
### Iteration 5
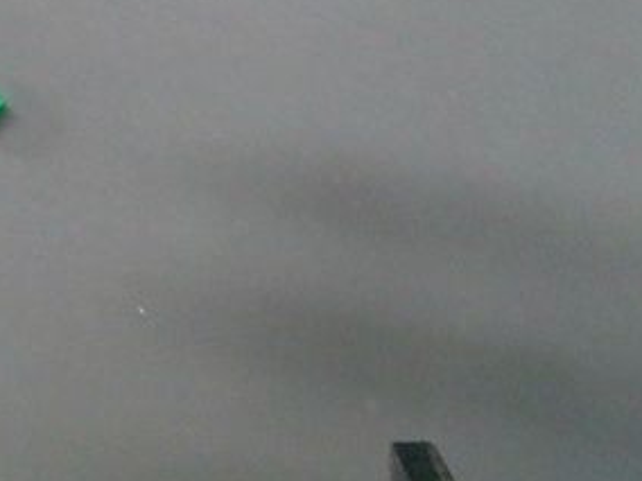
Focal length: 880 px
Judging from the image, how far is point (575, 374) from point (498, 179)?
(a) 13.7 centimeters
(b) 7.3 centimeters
(a)

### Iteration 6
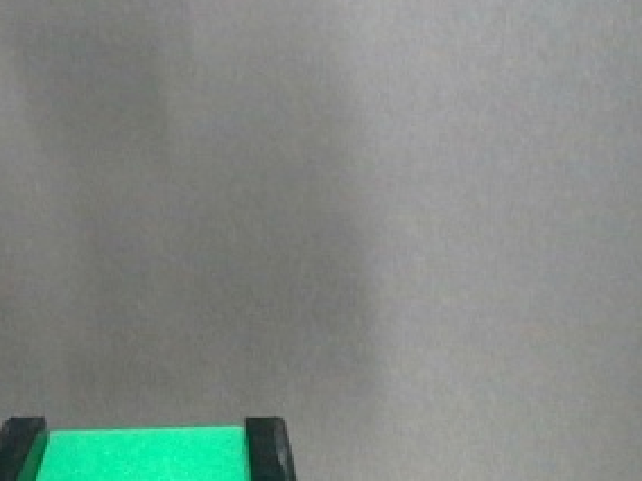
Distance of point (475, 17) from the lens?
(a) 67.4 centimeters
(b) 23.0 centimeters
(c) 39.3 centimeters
(b)
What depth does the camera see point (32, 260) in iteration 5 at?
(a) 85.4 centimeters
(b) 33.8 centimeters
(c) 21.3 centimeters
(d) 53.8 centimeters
(d)

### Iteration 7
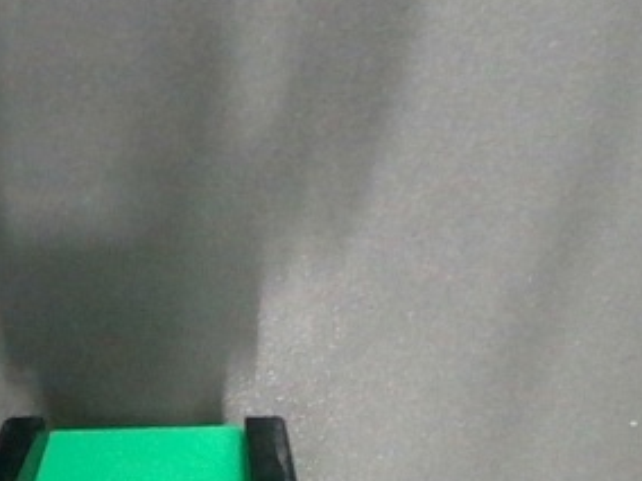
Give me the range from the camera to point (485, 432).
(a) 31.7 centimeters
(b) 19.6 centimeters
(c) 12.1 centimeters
(b)

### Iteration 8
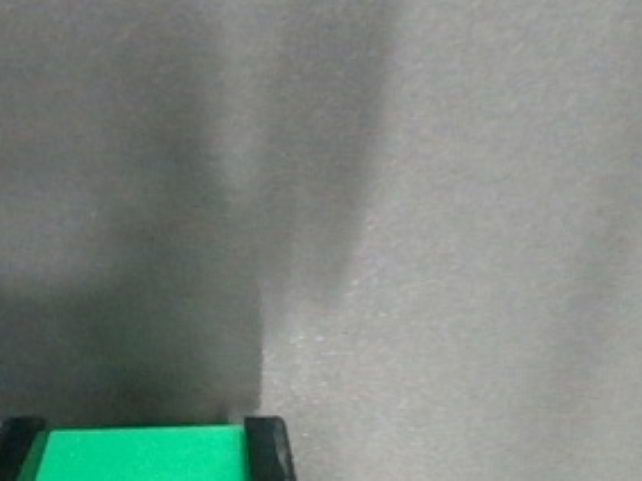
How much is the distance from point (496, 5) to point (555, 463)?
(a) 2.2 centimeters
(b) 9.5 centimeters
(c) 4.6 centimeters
(b)
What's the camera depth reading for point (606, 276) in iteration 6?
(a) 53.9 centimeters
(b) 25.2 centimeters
(b)
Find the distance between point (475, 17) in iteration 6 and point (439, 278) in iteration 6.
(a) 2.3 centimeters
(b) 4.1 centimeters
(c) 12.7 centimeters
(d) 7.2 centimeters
(d)
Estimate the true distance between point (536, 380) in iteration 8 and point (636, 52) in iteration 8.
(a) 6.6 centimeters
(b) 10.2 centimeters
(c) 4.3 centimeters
(a)
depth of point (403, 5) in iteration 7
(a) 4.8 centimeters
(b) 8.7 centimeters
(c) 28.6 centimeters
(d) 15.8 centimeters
(d)
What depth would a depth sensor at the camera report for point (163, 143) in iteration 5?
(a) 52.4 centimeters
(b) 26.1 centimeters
(a)
